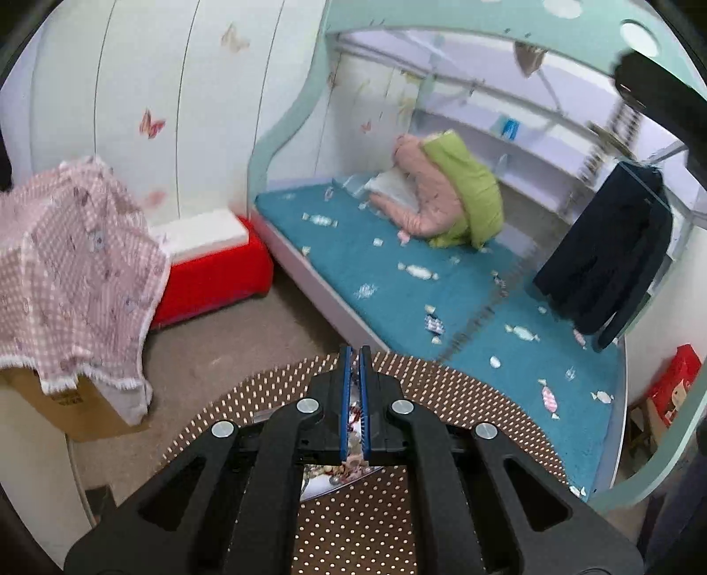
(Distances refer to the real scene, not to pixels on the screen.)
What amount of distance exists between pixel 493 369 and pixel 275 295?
43.50 inches

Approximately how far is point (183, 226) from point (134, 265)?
0.375 meters

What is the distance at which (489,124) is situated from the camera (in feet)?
4.258

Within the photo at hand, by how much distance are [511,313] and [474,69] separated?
1514 mm

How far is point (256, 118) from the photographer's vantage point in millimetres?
1064

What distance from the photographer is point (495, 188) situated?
1207 millimetres

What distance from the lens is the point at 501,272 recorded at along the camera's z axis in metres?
1.249

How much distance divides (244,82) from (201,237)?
2.436 feet

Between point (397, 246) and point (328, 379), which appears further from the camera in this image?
point (397, 246)

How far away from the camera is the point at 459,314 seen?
3.065 ft

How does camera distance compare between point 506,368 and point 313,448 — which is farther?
point 506,368

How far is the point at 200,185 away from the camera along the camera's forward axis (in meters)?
1.098

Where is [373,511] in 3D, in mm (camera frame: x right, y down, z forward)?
(21, 245, 217)

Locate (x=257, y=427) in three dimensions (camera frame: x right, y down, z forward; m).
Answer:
(-0.029, 0.043, 0.071)

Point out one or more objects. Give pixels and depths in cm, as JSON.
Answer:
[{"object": "bed", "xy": [398, 283], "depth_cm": 100.4}]

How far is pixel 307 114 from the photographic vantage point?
1.195m

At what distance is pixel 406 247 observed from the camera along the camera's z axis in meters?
1.222

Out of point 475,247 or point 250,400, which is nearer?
point 250,400
